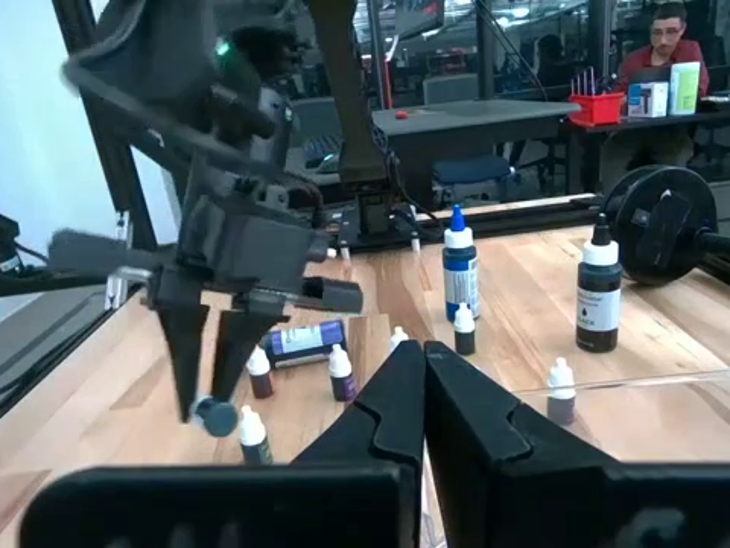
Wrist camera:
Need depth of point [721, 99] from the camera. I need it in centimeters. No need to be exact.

219 cm, roughly.

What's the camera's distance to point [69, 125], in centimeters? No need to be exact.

Estimated at 312 cm.

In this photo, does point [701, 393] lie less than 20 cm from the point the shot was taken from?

no

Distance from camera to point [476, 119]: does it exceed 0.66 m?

yes

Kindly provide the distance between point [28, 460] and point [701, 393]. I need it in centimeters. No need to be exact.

Roughly 52 cm.

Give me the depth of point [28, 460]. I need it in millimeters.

395 mm from the camera.

